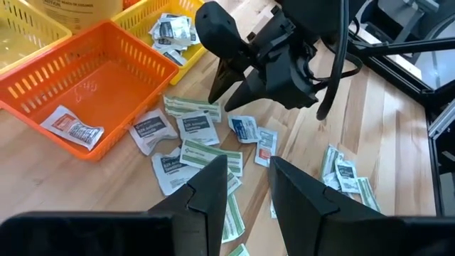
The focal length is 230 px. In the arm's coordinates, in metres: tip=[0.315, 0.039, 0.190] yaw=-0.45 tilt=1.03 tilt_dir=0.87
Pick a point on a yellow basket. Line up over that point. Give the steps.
Yellow basket: pixel (138, 18)
Spot straight below the gripper: (174, 240)
Gap right in the picture ≈ -0.104 m
Gap up in the picture ≈ 0.276 m
Picture right, in the arm's axes = (cos(yaw), sin(yaw)) = (cos(-0.45), sin(-0.45)) = (0.900, -0.435)
Picture up, in the arm's axes = (-sin(yaw), cos(yaw)) = (0.435, 0.900)
Move = gap right · picture right + gap up · picture up = -0.104 · (0.900, -0.435) + 0.276 · (0.435, 0.900) = (0.026, 0.294) m
Goal = tip + move = (0.315, 0.039) + (0.026, 0.294) = (0.341, 0.333) m
Distance to move = √(0.026² + 0.294²) = 0.295 m
Lined up before moving (within 0.02 m)? 0.295 ≥ 0.02, so no
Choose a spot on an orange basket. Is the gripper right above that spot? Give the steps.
Orange basket: pixel (102, 75)
Spot straight below the gripper: (174, 240)
Gap right in the picture ≈ -0.128 m
Gap up in the picture ≈ 0.191 m
Picture right, in the arm's axes = (cos(yaw), sin(yaw)) = (cos(-0.45), sin(-0.45)) = (0.900, -0.435)
Picture up, in the arm's axes = (-sin(yaw), cos(yaw)) = (0.435, 0.900)
Move = gap right · picture right + gap up · picture up = -0.128 · (0.900, -0.435) + 0.191 · (0.435, 0.900) = (-0.032, 0.228) m
Goal = tip + move = (0.315, 0.039) + (-0.032, 0.228) = (0.283, 0.267) m
Distance to move = √((-0.032)² + 0.228²) = 0.230 m
Lined up (within 0.02 m)? 0.230 ≥ 0.02, so no
